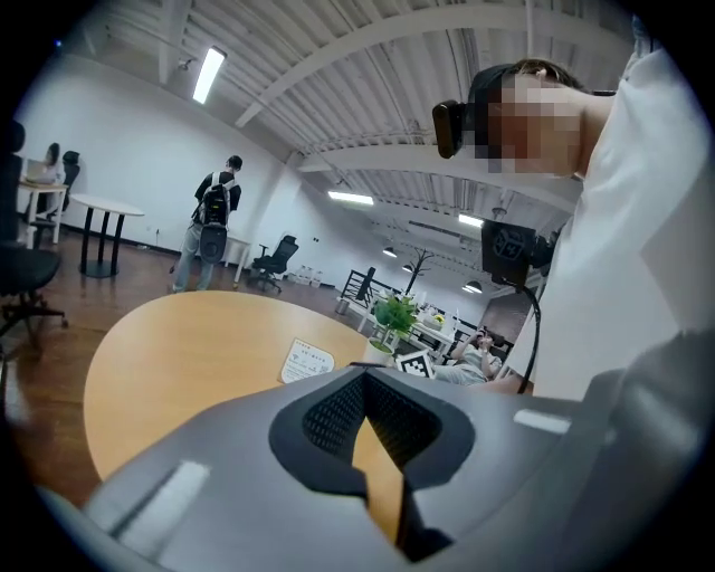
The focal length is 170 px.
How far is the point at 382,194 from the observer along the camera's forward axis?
403.4 cm

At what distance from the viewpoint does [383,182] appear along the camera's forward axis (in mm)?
3474

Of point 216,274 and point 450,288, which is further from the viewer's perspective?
point 450,288

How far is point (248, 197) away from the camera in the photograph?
3.06 meters

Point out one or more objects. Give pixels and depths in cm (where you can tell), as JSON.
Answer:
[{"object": "card stand", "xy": [307, 361], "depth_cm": 40.8}, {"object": "person", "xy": [234, 163]}]

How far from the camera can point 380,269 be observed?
542.3cm

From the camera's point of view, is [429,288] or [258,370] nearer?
[258,370]

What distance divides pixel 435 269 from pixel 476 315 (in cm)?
193.4

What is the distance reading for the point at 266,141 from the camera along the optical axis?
8.970 ft

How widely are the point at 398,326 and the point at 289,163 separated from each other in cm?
443.7

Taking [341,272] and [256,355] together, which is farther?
[341,272]

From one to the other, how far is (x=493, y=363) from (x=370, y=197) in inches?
131.70

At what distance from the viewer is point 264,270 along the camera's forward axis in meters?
3.46

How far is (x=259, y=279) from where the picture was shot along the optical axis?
10.763ft

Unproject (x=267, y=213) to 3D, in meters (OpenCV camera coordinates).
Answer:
(-2.129, -1.609, 3.428)

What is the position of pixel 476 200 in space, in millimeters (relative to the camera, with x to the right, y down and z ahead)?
(2134, -1525, 2535)

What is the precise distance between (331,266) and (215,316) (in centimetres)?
559.9

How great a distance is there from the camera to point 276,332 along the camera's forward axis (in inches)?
24.27
